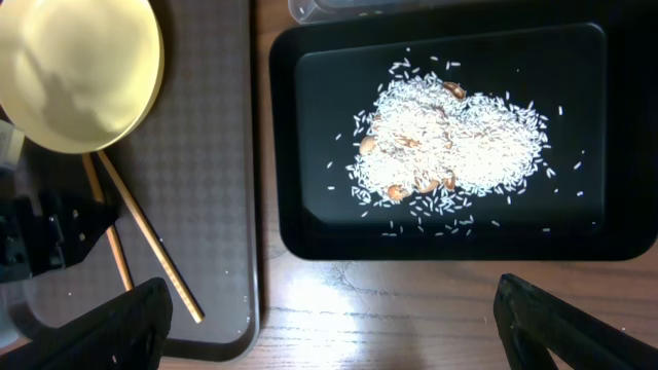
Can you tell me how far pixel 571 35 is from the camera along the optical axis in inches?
10.10

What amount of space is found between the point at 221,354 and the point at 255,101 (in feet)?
0.832

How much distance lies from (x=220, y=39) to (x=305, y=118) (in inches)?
4.32

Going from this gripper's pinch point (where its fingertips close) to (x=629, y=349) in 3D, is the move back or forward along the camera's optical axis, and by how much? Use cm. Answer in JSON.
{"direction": "back", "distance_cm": 3.7}

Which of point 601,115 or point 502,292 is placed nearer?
point 502,292

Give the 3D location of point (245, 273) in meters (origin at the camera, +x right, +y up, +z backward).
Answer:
(-0.079, -0.089, -0.326)

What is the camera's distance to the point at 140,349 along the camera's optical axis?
0.281ft

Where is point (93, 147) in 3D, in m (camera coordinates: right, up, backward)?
(-0.231, 0.036, -0.329)

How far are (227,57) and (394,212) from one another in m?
0.208

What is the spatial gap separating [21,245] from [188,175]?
0.135m

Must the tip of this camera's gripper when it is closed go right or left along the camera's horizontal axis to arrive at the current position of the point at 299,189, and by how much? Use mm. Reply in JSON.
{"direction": "left", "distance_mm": 24}

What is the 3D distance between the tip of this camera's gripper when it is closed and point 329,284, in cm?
22.8

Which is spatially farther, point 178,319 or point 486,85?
point 178,319

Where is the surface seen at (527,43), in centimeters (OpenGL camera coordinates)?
(16.0, 11.1, -26.2)

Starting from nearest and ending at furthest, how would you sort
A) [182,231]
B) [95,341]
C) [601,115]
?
[95,341] → [601,115] → [182,231]

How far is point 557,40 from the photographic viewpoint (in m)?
0.258

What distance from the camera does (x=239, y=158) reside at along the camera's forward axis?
31.6cm

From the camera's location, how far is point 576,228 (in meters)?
0.270

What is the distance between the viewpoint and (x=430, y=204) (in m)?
0.287

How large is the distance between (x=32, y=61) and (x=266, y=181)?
10.80 inches

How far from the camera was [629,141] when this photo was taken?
0.245 metres

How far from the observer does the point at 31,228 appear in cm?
25.8

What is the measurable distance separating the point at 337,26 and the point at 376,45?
4.0 cm

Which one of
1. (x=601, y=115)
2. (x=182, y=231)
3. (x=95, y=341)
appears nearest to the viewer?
(x=95, y=341)

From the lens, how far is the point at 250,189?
31.4 cm

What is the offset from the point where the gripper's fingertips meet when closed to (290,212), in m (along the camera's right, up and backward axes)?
(-0.031, 0.009, -0.201)

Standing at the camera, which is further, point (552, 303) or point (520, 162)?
point (520, 162)
